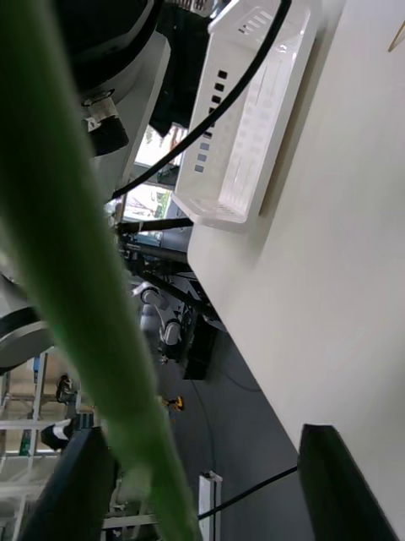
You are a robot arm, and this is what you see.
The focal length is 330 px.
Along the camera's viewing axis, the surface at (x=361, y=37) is 41.7 centimetres out.
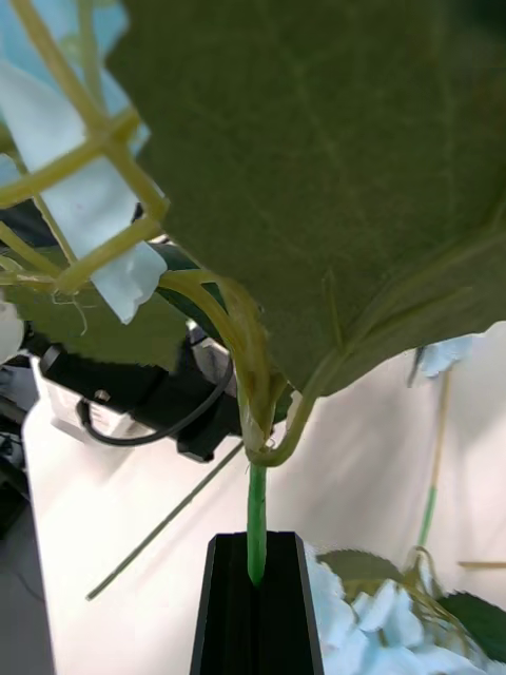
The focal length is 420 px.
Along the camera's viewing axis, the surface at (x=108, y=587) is 52.3 centimetres out.
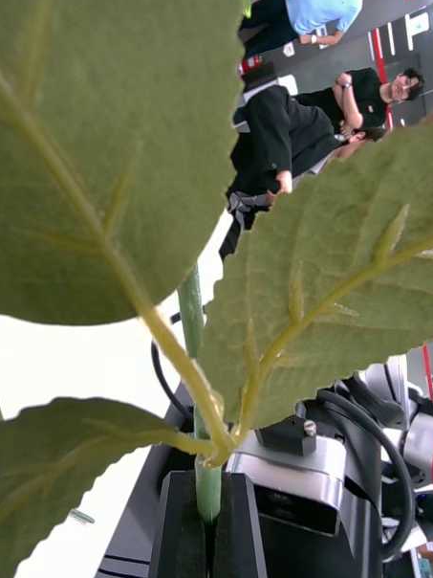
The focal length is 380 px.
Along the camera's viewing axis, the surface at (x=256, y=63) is 458.1 centimetres out.
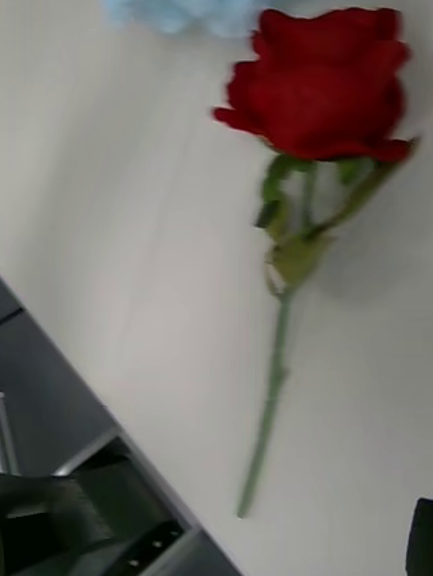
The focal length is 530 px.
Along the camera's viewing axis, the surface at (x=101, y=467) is 71.6 centimetres out.
